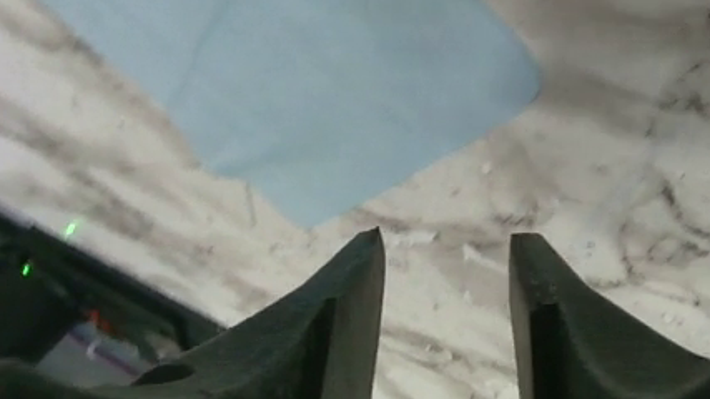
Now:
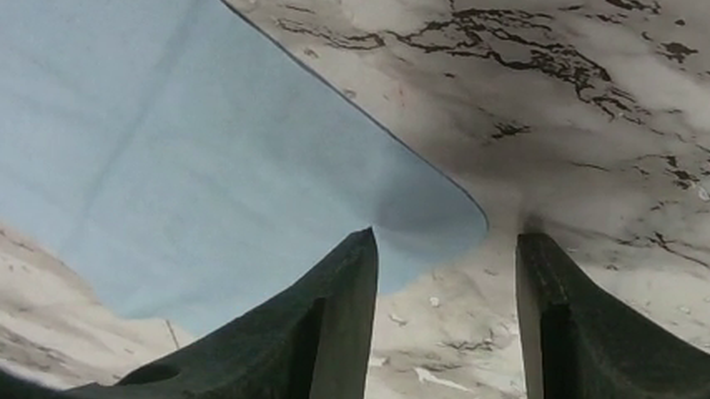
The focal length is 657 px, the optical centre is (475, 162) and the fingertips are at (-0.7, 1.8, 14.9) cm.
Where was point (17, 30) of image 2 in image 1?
out of view
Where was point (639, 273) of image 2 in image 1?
[675, 142]
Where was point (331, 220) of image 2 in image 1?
[401, 74]
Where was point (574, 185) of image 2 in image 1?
[622, 42]
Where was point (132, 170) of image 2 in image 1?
[236, 19]
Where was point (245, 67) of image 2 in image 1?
out of view
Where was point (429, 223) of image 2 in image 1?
[488, 80]
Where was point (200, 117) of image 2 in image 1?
out of view
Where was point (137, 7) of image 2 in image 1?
out of view
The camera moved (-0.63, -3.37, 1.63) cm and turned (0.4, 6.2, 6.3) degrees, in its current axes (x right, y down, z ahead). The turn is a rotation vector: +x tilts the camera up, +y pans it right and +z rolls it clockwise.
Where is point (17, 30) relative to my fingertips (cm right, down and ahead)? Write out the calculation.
Same point in image 1: out of view, so can't triangulate
Estimated depth: about 14.3 cm
Right of the camera = (x - centre x) * depth / focal length = (17 - 475) * 14.3 / 657 = -10.0 cm
Down from the camera = (y - centre y) * depth / focal length = (30 - 162) * 14.3 / 657 = -2.9 cm
From the fingertips = (right, down, depth) - fingertips = (-10.0, -2.9, 14.3) - (-0.7, 1.8, 14.9) = (-9.3, -4.7, -0.6) cm
Would the fingertips close on that exact spot? no
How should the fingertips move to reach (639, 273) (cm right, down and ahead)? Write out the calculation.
Same point in image 1: (675, 142)
Lens distortion: small
Without the rotation = (675, 142) rotated by (-0.4, -6.2, -6.3) degrees = (597, 130)
Shift in y = 130 - 273 = -143 px
Pixels from centre = 130 - 162 = -32 px
Depth = (focal length * move down - pixels from centre * move ahead) / shift = (657 * (-3.37) - (-32) * 1.63) / (-143) = (-2214.09 - (-52.16)) / (-143) = -2161.93 / (-143) = 15.1 cm
Right of the camera = (x - centre x) * depth / focal length = (639 - 475) * 15.1 / 657 = 3.8 cm
Down from the camera = (y - centre y) * depth / focal length = (273 - 162) * 15.1 / 657 = 2.6 cm
From the fingertips = (right, down, depth) - fingertips = (3.8, 2.6, 15.1) - (-0.7, 1.8, 14.9) = (4.5, 0.8, 0.2) cm
Would the fingertips close on that exact spot? maybe
